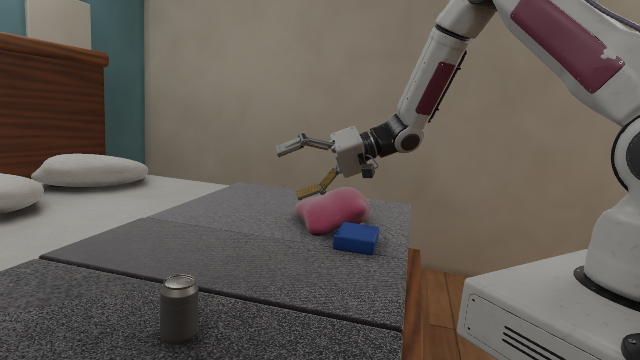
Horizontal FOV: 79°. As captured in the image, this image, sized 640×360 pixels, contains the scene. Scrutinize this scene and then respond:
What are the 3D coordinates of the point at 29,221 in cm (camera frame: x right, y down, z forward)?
(-99.5, 14.2, 132.1)

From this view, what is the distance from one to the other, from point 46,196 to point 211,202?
69.0 centimetres

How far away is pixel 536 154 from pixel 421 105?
2.08m

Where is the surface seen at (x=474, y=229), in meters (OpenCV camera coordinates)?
(1.065, 0.341, 2.658)

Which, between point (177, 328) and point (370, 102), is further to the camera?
point (370, 102)

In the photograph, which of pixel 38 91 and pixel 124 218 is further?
pixel 38 91

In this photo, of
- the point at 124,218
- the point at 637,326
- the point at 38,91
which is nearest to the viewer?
the point at 637,326

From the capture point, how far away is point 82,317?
0.76m

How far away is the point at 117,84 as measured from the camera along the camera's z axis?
2819mm

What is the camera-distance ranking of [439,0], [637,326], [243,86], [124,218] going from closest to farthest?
1. [637,326]
2. [124,218]
3. [439,0]
4. [243,86]

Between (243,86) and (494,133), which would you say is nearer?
(494,133)

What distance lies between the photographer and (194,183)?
211.4cm

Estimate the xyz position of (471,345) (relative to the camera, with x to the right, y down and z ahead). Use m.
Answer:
(0.739, 0.808, 1.883)

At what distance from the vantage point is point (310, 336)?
2.476 ft

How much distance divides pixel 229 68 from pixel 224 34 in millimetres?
247

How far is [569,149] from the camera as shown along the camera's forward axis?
8.007 ft

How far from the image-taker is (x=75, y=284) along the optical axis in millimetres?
884

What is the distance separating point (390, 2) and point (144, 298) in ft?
7.84

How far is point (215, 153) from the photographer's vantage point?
3.04 metres

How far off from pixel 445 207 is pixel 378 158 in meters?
0.57

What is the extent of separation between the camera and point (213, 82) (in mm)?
2950

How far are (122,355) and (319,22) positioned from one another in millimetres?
2487

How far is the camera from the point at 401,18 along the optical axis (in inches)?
100.63
